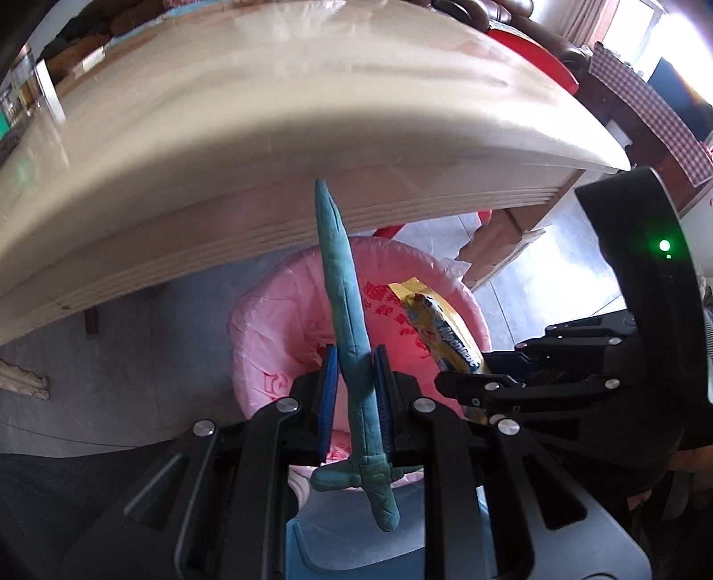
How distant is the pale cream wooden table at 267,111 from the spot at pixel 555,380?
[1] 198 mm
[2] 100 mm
[1]

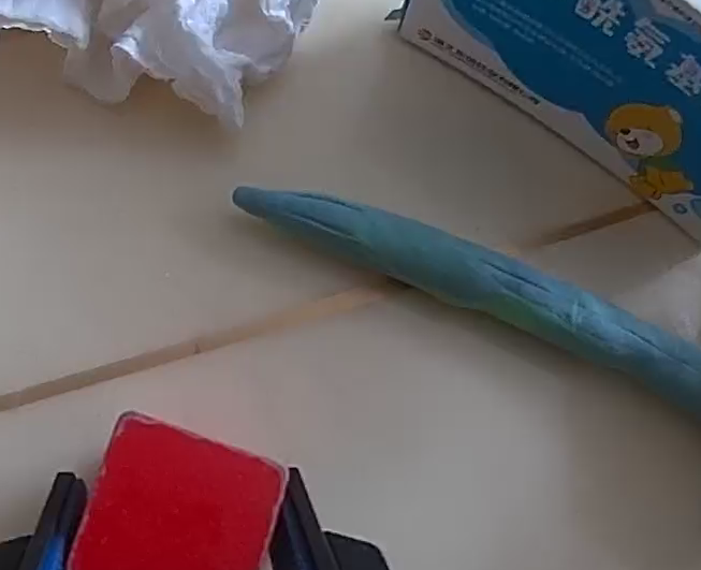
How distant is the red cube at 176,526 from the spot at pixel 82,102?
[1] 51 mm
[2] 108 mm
[2]

